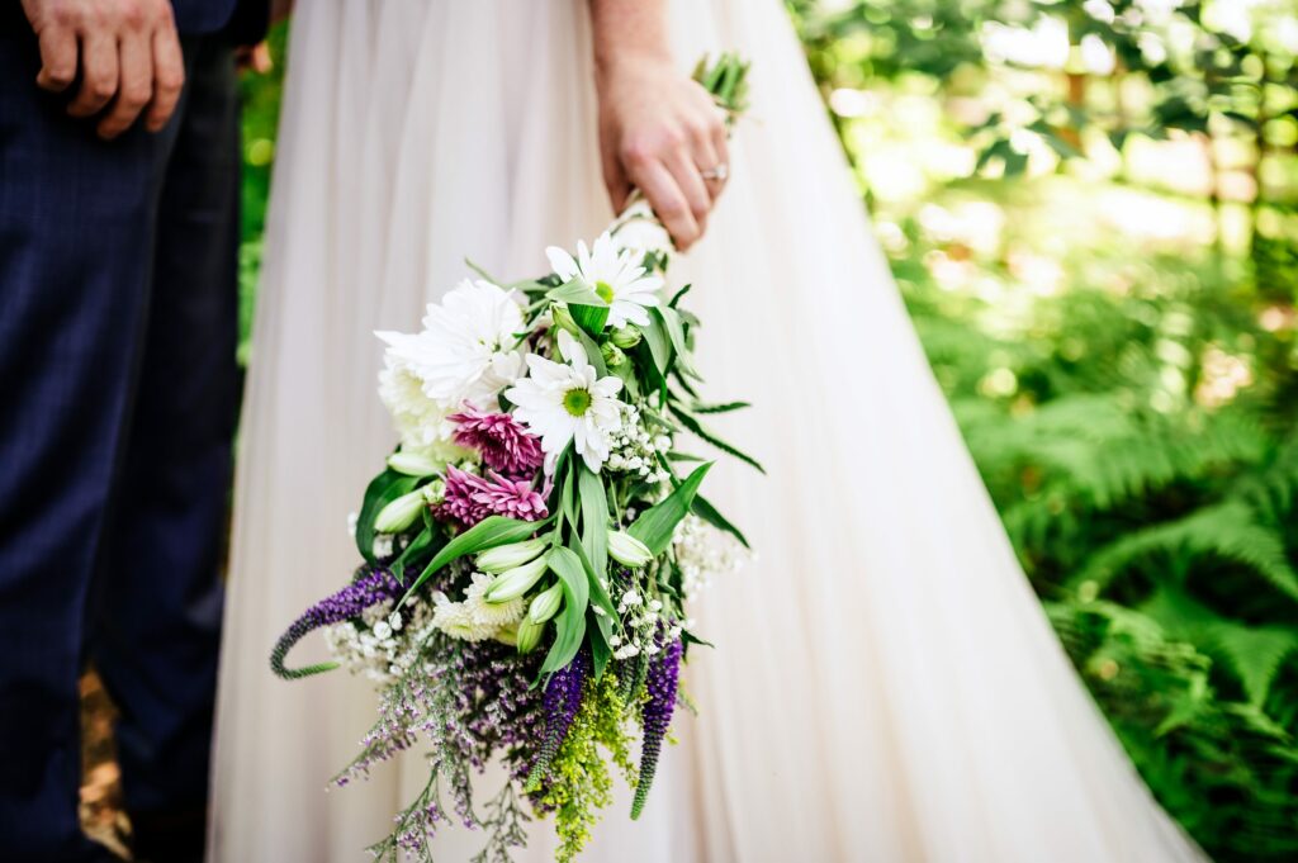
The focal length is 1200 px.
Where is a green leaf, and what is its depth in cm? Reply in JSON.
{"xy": [478, 543], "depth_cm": 72.4}
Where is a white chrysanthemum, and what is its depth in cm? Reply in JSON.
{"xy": [464, 346], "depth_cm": 77.7}
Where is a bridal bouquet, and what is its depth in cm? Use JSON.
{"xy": [538, 536], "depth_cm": 76.6}
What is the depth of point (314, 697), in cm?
113.3
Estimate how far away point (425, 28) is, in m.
1.076
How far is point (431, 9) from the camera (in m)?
1.076
